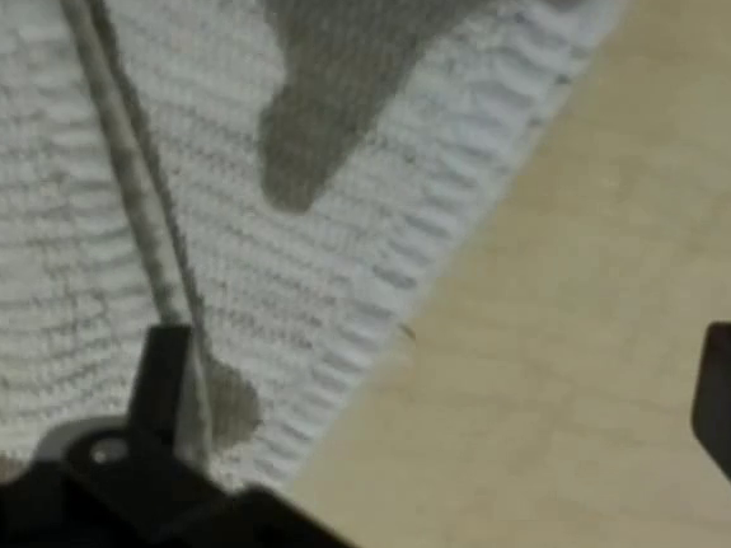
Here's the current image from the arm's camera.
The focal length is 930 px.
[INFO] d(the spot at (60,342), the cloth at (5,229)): 0.027 m
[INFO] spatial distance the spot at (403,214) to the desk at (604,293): 0.048 m
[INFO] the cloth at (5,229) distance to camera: 0.172 m
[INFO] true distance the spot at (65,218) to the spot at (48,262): 0.011 m
